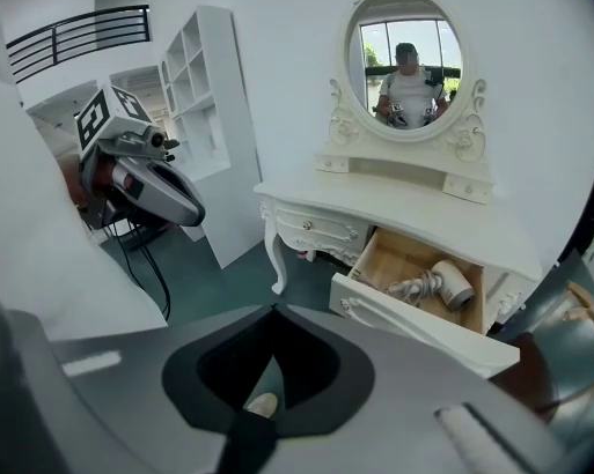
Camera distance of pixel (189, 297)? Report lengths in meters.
1.174 m

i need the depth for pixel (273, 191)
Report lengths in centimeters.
66.2 cm

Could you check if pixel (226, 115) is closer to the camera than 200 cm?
yes

